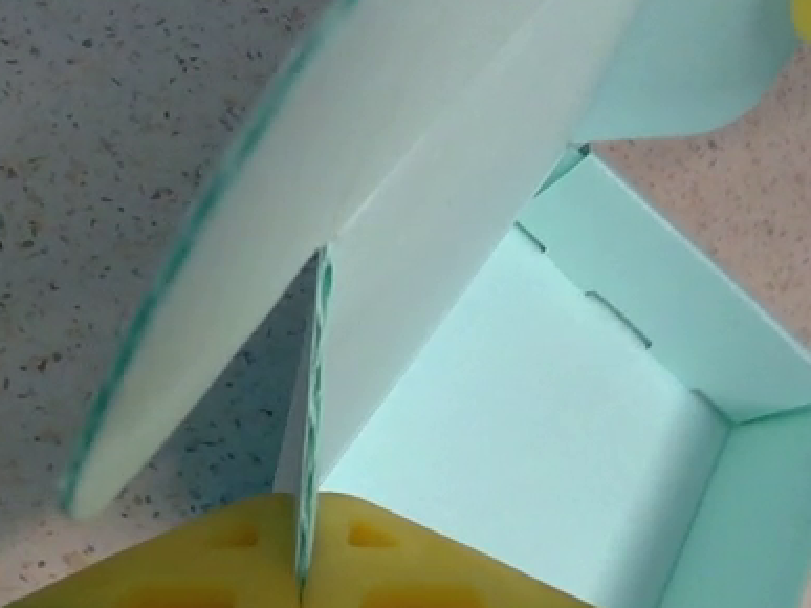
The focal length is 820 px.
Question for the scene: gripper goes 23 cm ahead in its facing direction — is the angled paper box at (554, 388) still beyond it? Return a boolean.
false
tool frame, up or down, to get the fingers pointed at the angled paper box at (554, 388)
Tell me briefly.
It's down in the gripper's frame.
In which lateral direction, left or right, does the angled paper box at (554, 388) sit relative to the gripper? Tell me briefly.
Right, judging by the image.
